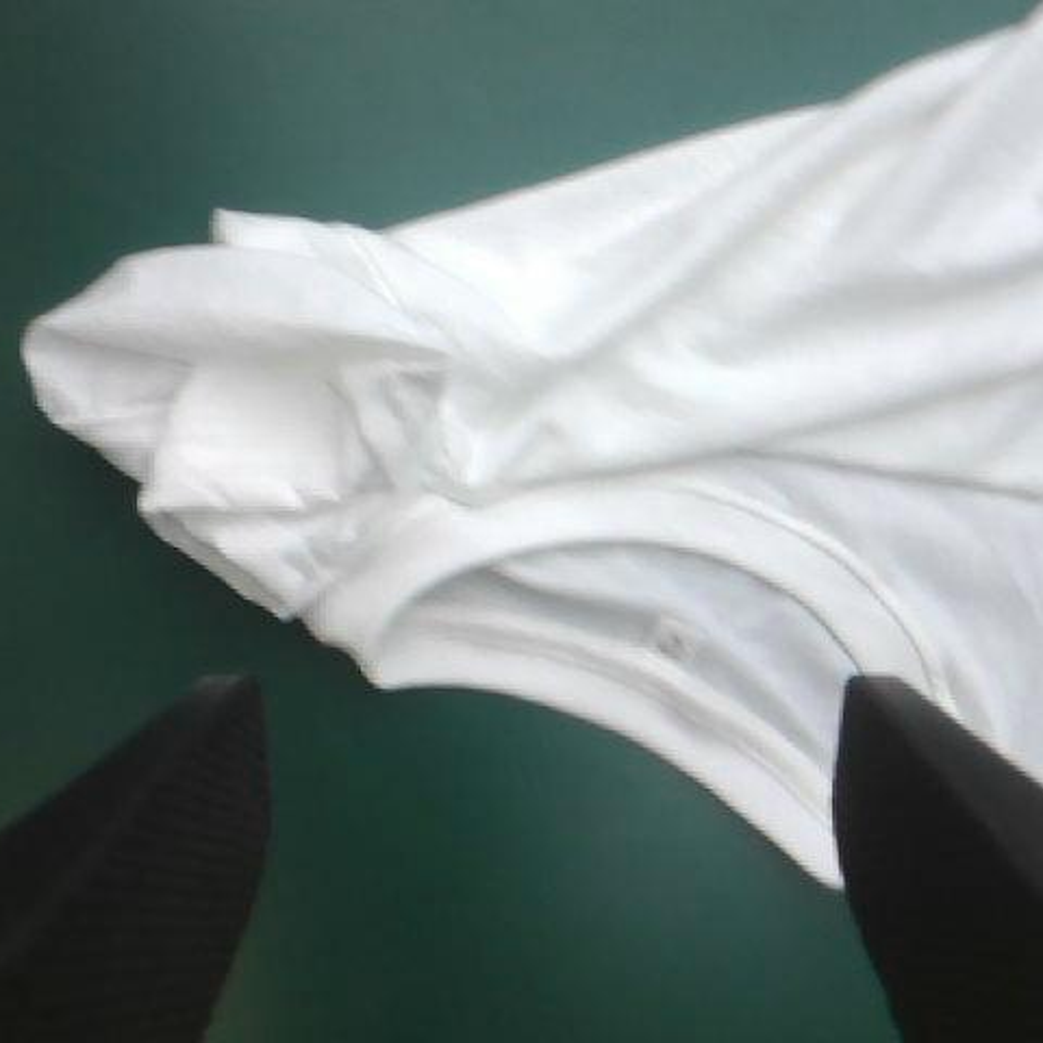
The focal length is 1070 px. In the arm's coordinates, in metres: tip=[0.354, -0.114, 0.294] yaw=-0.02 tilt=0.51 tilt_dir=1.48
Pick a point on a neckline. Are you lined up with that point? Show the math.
Neckline: at (687, 520)
Going straight down, the gripper lands at: (527, 674)
Offset right in the picture ≈ 0.051 m
Offset up in the picture ≈ 0.045 m
Picture right, in the arm's axes = (cos(yaw), sin(yaw)) = (cos(-0.02), sin(-0.02)) = (1.000, -0.020)
Picture up, in the arm's axes = (-sin(yaw), cos(yaw)) = (0.020, 1.000)
Move = offset right × picture right + offset up × picture up = 0.051 × (1.000, -0.020) + 0.045 × (0.020, 1.000) = (0.052, 0.044) m
New position = tip + move = (0.354, -0.114) + (0.052, 0.044) = (0.406, -0.070) m
Length of the move = √(0.052² + 0.044²) = 0.068 m
Lined up (within 0.02 m)? 0.068 ≥ 0.02, so no
